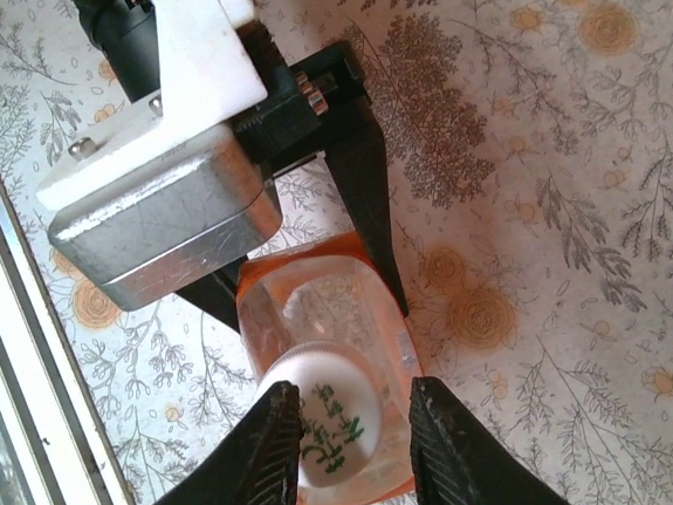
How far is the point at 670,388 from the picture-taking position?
0.282 m

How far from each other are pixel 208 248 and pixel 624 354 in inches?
11.55

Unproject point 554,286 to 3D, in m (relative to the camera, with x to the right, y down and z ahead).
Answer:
(0.143, 0.022, 0.295)

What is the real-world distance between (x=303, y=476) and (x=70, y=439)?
11.36 inches

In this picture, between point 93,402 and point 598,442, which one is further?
point 93,402

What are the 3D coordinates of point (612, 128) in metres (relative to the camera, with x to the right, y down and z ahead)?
(0.188, -0.084, 0.302)

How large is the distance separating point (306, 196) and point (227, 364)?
12.7 cm

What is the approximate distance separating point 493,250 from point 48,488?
1.116 feet

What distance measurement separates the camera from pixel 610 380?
28.6 cm

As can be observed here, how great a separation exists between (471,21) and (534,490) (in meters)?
0.337

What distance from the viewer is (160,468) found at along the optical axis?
1.012ft

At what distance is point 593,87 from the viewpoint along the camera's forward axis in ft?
1.005

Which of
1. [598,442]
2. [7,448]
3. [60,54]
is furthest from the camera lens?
[60,54]

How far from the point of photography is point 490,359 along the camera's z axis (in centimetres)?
29.4

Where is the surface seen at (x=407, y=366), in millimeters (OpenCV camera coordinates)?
(25, 40, 159)

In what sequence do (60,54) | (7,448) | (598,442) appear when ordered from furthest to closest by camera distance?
1. (60,54)
2. (7,448)
3. (598,442)

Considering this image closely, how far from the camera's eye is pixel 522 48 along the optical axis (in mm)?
314

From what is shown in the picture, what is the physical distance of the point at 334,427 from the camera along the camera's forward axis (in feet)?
0.324

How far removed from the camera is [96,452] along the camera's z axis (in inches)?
12.22

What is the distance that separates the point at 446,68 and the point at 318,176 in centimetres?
11.8

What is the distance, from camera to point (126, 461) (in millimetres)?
311

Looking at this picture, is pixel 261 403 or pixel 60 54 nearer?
pixel 261 403

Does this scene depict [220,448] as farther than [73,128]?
No
